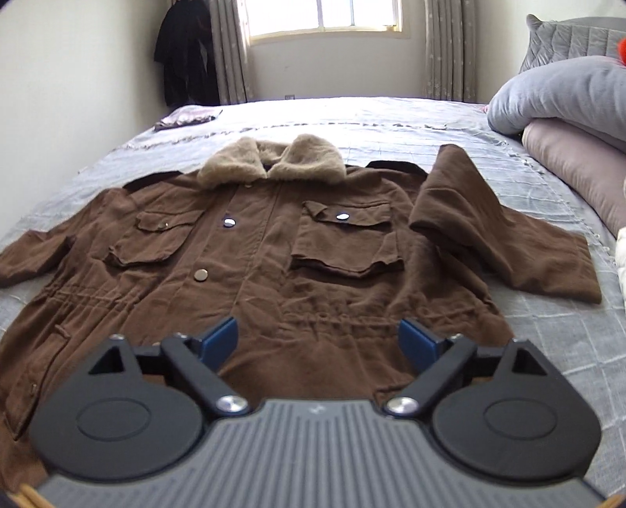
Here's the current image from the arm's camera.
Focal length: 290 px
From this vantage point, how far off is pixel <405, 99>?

Around 48.9 in.

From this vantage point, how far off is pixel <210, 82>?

Around 77.8 in.

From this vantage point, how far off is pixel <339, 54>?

Around 77.4 in.

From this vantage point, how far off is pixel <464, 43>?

Around 65.3 in.

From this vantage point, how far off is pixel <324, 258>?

Around 11.7 in.

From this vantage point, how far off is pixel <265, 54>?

Around 78.4 in.

